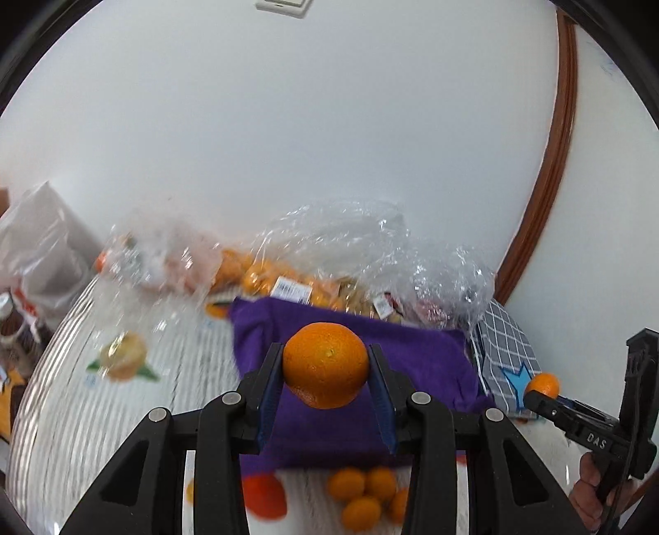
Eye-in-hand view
How far from the camera would you say point (160, 273) is? Roughly is fine.
About 27 cm.
How far from the camera would you say point (354, 301) is? Roughly is fine.
About 42 cm.
How far from the camera would you say point (519, 252) is? Roughly is fine.
About 60 cm.
How far from the camera would you say point (313, 411) is? Roughly is fine.
About 24 cm.
How far from the camera would you say point (224, 113) is? Roughly is fine.
About 33 cm.
How far from the camera would you say point (121, 200) is? Roughly is fine.
About 34 cm.
What distance is point (305, 78) from the camera at? Roughly is fine.
About 32 cm.
What's the straight distance from point (160, 273) over to point (121, 200)? Roughly is fine.
About 24 cm.
